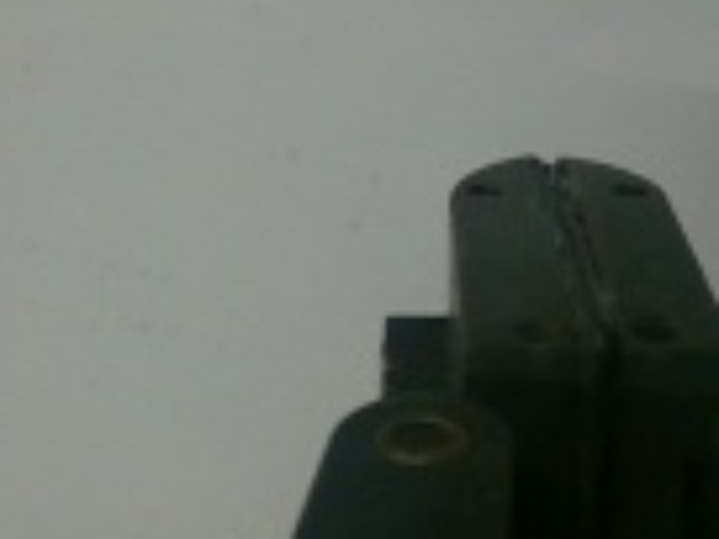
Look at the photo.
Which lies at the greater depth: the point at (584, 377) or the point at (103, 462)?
The point at (103, 462) sits farther back.
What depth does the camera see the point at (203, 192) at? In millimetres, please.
The camera is 193 mm from the point at (203, 192).
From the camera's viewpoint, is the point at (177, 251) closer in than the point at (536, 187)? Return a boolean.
false
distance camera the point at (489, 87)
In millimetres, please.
Looks like 171 mm.
